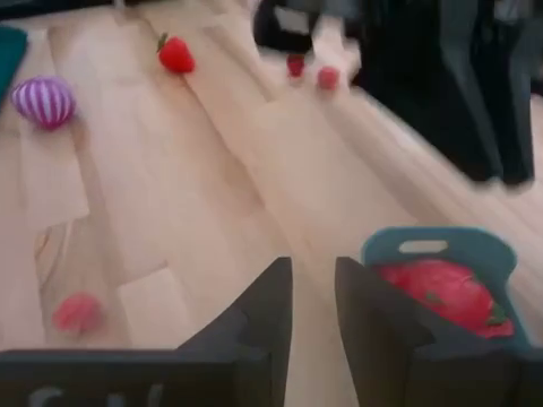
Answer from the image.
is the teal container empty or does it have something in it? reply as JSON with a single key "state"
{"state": "has something in it"}

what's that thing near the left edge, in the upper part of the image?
It's a rounded purple object with white stripes, possibly a toy vegetable.

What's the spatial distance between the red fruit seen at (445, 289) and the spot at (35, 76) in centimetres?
50.0 centimeters

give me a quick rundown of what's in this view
A light wooden surface is seen past two dark gripper fingers at the bottom, with more dark robotic hardware at the upper right. Several small red or pink fruit-like items and a purple-and-white striped object are scattered on the wood. A teal container with something red inside sits at the lower right.

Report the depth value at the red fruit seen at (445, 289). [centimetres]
22.1 centimeters

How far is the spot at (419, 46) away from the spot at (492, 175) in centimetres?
6.2 centimeters

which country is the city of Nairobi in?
Nairobi is in Kenya.

